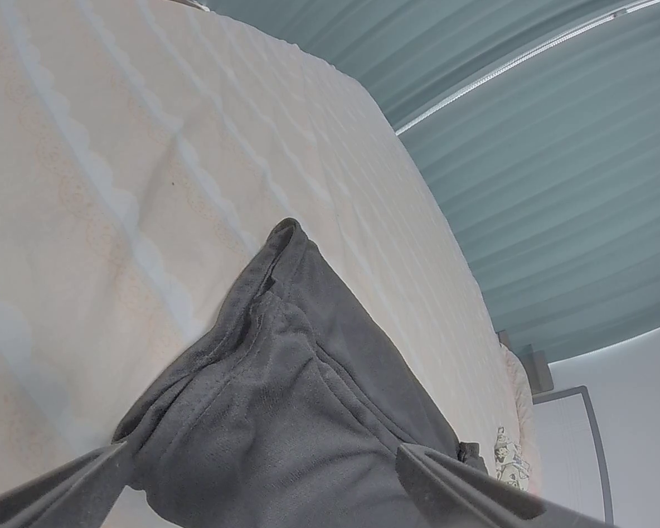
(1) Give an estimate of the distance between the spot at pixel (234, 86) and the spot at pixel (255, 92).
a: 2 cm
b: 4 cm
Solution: b
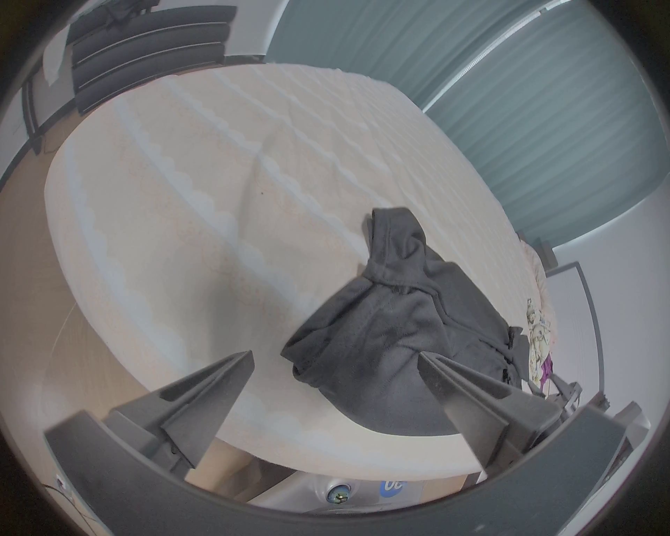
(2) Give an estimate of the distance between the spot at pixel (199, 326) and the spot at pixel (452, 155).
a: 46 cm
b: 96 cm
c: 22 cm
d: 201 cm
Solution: b
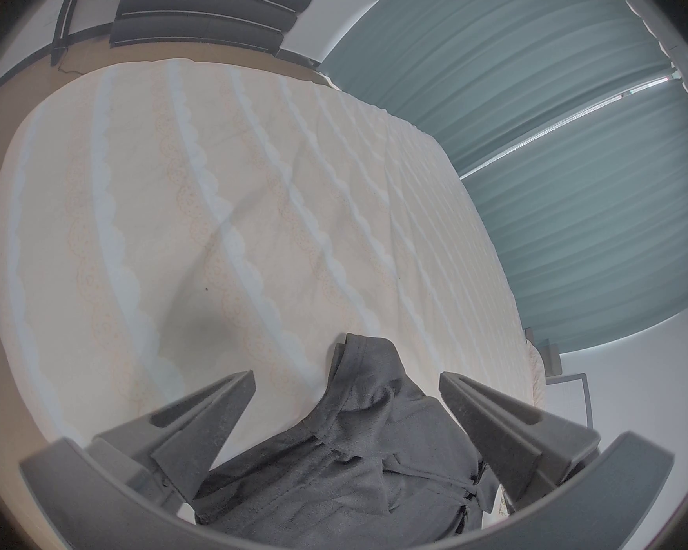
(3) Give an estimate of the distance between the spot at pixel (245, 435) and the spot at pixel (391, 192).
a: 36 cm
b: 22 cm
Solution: a
